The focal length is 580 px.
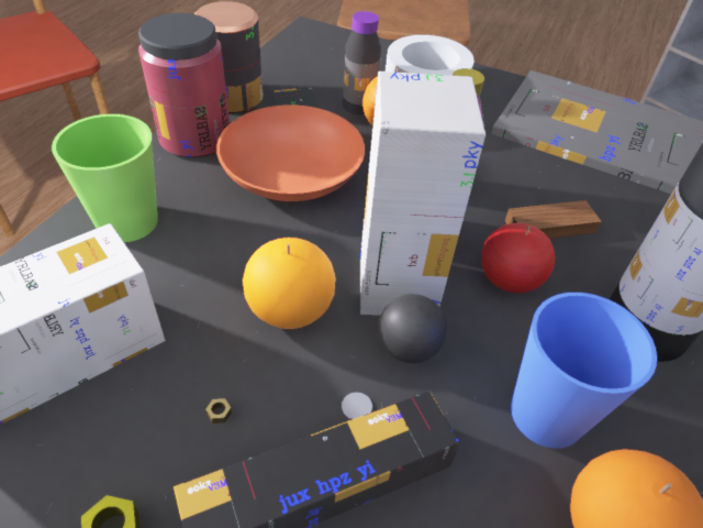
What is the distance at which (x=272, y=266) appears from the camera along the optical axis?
46.2 cm

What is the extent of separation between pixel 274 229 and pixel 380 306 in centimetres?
14.9

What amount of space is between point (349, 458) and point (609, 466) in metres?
0.17

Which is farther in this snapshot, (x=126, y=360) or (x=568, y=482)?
(x=126, y=360)

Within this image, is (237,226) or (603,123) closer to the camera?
(237,226)

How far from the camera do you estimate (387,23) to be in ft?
6.27

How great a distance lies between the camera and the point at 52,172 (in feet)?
6.61

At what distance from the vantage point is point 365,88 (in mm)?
712

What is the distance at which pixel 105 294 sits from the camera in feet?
1.37

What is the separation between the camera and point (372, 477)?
1.249ft

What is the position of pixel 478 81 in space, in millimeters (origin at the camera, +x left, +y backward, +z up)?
(-118, -542, 170)

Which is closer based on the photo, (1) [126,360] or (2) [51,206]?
(1) [126,360]

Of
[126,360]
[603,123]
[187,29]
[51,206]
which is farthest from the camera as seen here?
[51,206]

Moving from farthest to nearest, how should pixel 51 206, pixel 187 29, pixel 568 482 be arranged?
pixel 51 206
pixel 187 29
pixel 568 482

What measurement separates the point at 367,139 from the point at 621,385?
415 millimetres

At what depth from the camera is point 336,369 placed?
48.2 centimetres

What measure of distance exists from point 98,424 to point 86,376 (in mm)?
42

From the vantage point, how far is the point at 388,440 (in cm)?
39.9

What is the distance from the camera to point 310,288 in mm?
463

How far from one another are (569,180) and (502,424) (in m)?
0.34

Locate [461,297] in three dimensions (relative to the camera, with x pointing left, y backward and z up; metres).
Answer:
(-0.103, -0.543, -0.031)

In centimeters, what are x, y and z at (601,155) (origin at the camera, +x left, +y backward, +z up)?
(-29.6, -68.9, 12.8)

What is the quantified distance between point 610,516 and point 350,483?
0.16 metres
